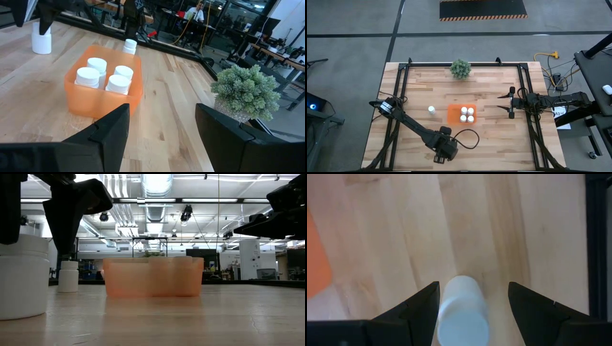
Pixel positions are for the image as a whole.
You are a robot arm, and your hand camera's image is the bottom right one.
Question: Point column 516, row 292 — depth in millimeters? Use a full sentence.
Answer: From the viewpoint of this photo, point column 516, row 292 is 91 millimetres away.

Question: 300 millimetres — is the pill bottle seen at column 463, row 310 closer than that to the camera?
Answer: yep

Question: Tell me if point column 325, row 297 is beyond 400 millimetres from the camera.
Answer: nope

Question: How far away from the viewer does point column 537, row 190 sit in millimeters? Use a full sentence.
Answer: The camera is separated from point column 537, row 190 by 182 millimetres.

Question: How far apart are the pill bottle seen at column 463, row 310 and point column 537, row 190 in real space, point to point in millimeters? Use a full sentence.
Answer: The Euclidean distance from the pill bottle seen at column 463, row 310 to point column 537, row 190 measures 162 millimetres.

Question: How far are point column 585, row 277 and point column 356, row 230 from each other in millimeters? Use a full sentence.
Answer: Measured point to point, point column 585, row 277 and point column 356, row 230 are 293 millimetres apart.

